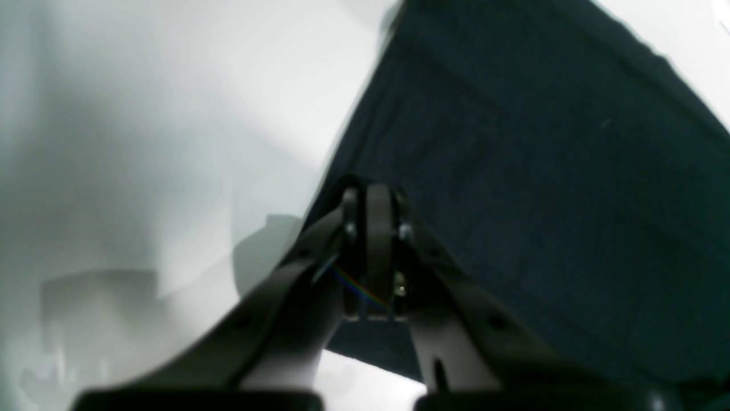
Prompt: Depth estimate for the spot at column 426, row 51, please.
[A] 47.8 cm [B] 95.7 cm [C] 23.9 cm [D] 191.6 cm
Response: [C] 23.9 cm

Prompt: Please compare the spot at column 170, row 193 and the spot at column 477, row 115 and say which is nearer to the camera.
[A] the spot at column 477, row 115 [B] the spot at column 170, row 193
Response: [B] the spot at column 170, row 193

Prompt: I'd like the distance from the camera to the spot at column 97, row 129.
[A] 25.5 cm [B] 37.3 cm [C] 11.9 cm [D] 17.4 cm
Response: [D] 17.4 cm

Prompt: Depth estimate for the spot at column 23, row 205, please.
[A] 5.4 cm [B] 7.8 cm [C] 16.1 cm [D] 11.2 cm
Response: [C] 16.1 cm

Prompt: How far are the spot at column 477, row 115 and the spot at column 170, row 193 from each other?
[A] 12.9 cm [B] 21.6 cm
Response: [B] 21.6 cm

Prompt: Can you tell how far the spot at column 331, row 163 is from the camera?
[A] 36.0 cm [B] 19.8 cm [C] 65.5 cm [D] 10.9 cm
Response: [B] 19.8 cm

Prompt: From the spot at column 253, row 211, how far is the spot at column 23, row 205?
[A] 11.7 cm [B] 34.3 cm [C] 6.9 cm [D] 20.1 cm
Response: [A] 11.7 cm

